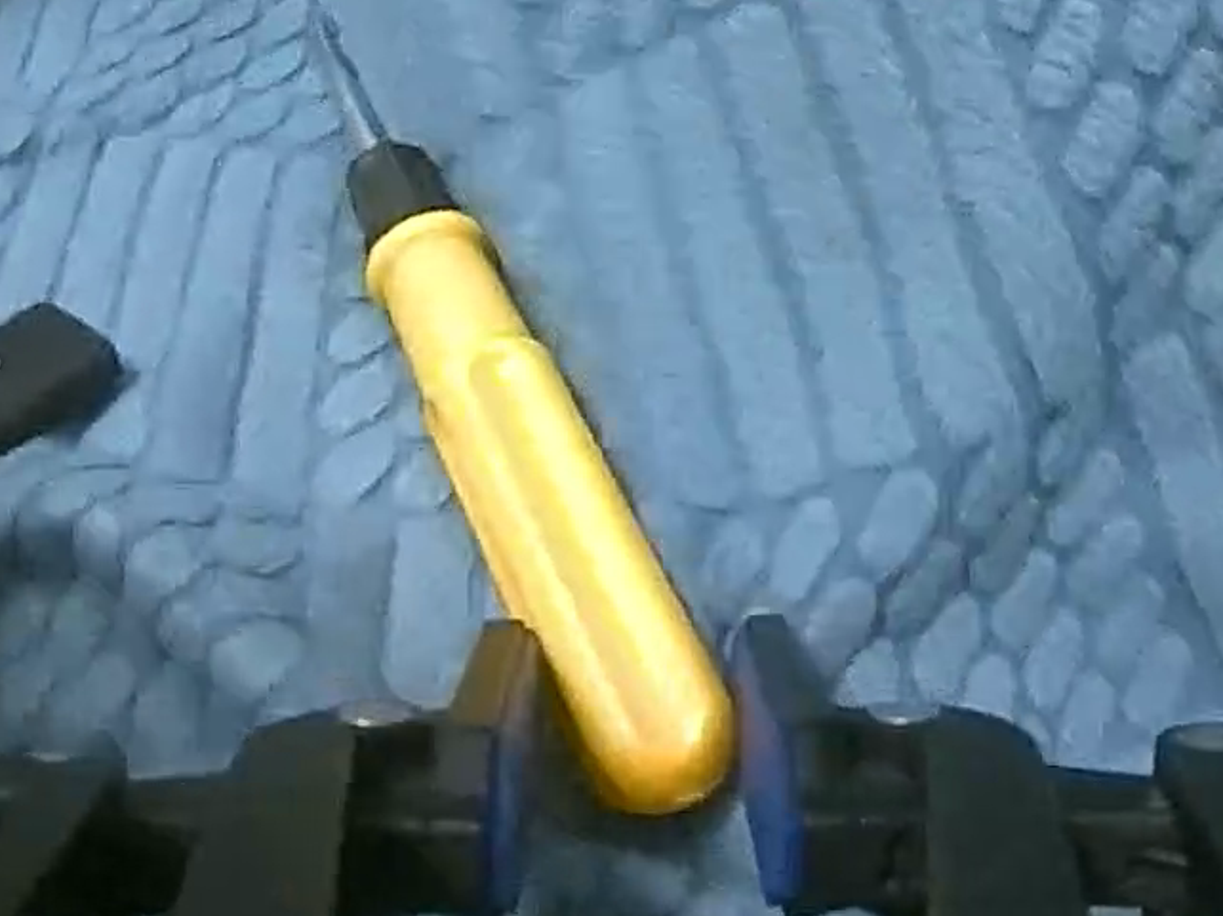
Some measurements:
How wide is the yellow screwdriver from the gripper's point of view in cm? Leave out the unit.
1.7

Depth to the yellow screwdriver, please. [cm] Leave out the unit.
14.8

